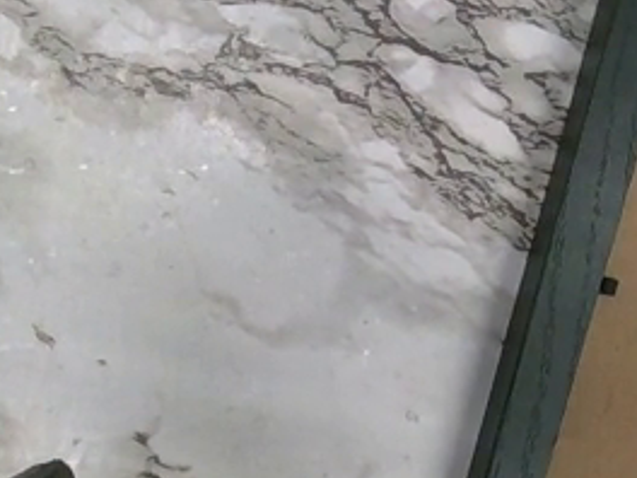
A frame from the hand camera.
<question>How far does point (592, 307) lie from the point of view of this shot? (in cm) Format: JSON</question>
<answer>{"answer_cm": 22.2}</answer>
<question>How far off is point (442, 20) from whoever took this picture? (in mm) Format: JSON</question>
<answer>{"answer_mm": 230}</answer>
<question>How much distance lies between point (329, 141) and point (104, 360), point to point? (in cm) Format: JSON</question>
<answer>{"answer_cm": 7.5}</answer>
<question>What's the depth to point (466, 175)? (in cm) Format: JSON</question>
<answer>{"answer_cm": 23.2}</answer>
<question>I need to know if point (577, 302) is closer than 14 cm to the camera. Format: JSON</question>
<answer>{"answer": false}</answer>
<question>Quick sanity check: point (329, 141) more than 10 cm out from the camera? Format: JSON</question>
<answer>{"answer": true}</answer>
